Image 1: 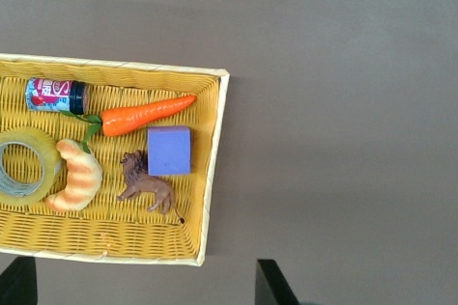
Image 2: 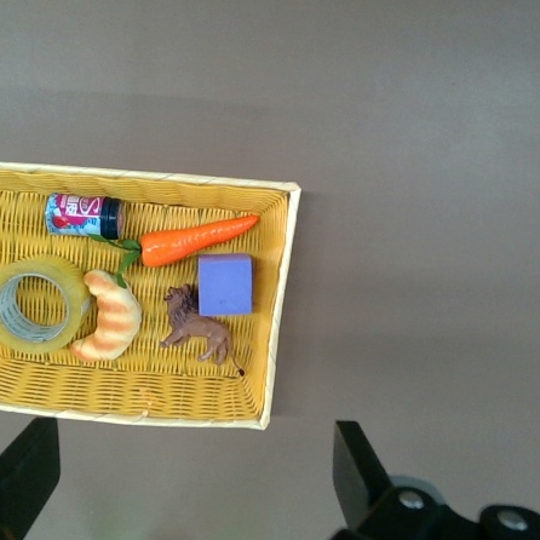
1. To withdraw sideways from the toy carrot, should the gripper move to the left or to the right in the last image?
right
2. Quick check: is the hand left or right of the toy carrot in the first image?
right
